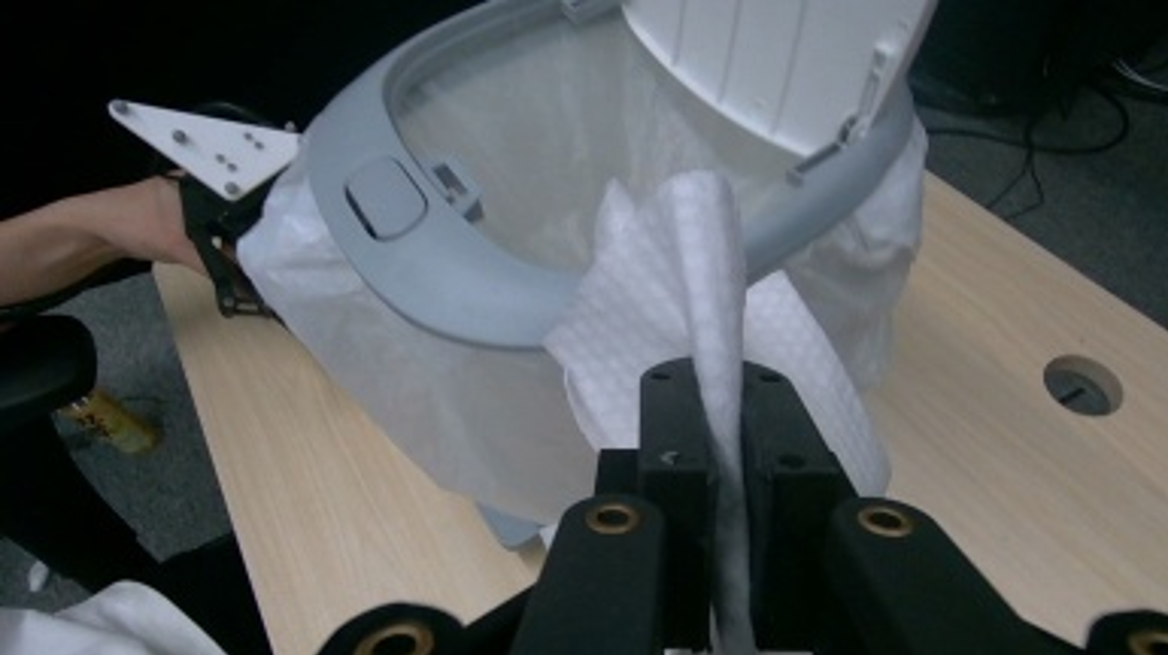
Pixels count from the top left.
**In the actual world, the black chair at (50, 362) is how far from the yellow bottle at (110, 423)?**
About 85.7 centimeters

